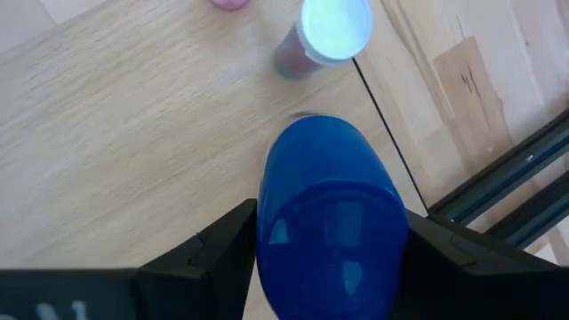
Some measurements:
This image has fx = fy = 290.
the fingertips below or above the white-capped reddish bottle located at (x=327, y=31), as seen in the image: Below
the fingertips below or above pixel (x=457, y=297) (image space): Above
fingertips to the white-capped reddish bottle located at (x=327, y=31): 6.4 cm
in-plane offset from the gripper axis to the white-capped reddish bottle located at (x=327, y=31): Right by 0.3 cm, up by 6.3 cm
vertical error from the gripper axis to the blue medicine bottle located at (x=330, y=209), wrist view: Up by 2.0 cm
